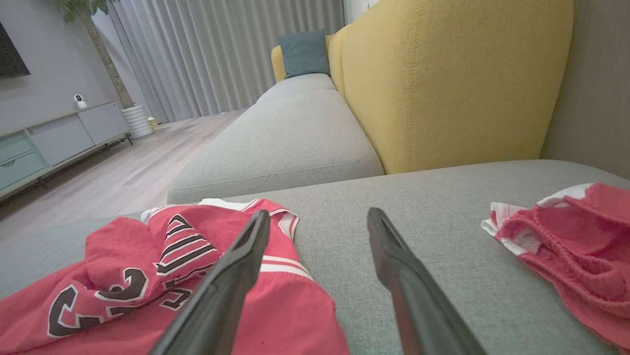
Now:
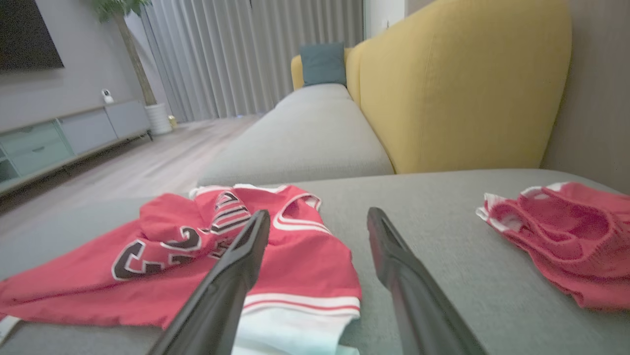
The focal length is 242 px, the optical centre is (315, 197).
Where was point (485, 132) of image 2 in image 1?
[481, 121]
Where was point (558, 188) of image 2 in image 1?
[582, 195]
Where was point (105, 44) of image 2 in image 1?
[73, 46]
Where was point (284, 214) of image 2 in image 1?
hidden
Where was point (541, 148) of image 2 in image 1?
[542, 135]
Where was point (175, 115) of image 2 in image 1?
[155, 116]
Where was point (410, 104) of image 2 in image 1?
[396, 93]
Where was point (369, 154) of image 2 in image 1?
[355, 151]
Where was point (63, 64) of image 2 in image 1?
[28, 71]
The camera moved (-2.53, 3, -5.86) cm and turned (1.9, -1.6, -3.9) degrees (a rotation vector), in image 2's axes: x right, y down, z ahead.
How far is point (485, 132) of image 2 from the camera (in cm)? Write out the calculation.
In image 1: (481, 121)
Lens distortion: small
With the camera's turn undone = (481, 121) rotated by (-1.9, 1.6, 3.9) degrees = (494, 140)
Parallax in x = 494 - 485 = 9 px, too small to triangulate
Depth by eye ≈ 49.8 cm
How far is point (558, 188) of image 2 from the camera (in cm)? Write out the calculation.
In image 1: (582, 195)
Lens distortion: too large to triangulate
Depth by eye ≈ 25.3 cm
